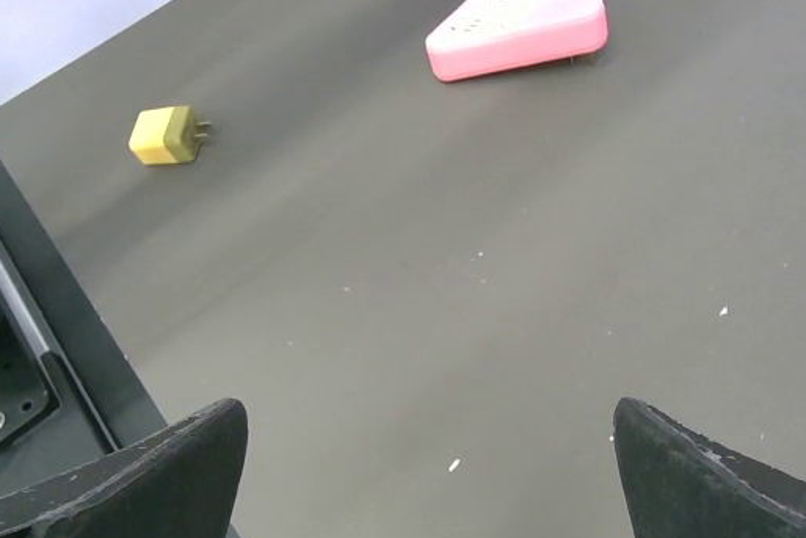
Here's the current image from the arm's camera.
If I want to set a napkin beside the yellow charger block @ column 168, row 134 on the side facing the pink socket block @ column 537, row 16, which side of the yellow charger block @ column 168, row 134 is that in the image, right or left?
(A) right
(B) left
(A) right

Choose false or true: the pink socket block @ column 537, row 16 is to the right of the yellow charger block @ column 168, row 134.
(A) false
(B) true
(B) true

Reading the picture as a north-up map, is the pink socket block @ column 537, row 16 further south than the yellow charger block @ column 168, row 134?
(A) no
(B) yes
(A) no

